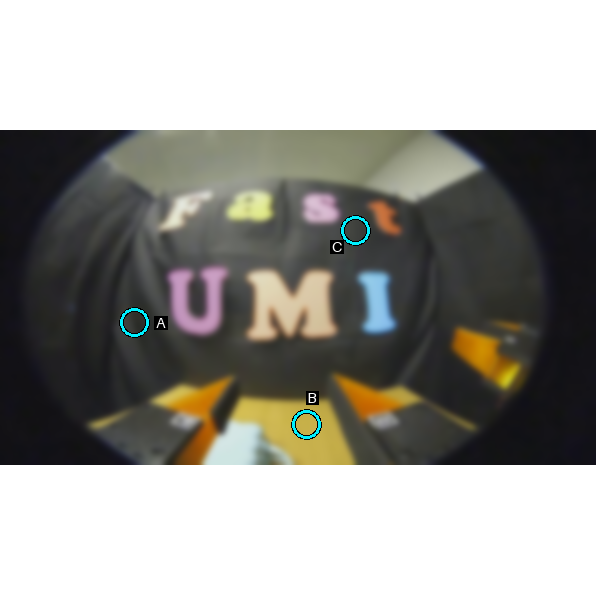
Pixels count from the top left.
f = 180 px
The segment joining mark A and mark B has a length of 92.1cm.
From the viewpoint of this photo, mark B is 42.5cm away.
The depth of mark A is 57.5cm.
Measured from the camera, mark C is 72.4cm away.
